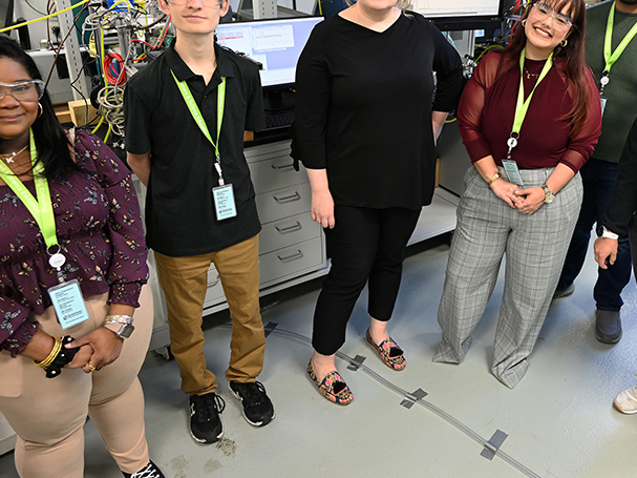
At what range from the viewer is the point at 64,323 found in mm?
1354

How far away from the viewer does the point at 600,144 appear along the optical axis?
206 cm

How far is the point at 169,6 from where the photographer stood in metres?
1.52

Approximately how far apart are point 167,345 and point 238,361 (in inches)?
17.7

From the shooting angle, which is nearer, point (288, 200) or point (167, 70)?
point (167, 70)

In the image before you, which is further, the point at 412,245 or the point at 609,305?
the point at 412,245

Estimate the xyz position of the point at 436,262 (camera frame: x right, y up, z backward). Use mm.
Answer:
(638, -118, -3051)

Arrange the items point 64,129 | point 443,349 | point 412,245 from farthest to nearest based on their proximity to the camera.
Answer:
1. point 412,245
2. point 443,349
3. point 64,129

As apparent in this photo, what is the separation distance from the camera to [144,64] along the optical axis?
194cm

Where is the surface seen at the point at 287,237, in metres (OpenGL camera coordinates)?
(-0.12, 0.01, -2.52)

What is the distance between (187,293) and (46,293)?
534 millimetres

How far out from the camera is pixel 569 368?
231 centimetres

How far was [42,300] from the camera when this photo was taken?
1.37 m

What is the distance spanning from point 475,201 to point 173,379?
1348 mm

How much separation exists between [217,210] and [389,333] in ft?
3.74

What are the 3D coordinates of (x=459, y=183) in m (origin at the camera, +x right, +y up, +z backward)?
(0.78, 0.31, -3.10)

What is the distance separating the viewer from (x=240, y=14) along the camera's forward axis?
9.54 ft

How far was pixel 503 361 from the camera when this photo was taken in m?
2.26

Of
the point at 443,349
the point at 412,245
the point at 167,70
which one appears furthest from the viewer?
the point at 412,245

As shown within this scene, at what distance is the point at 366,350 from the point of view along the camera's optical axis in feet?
8.10

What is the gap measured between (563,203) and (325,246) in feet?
3.64

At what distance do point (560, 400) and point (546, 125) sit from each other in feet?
3.53
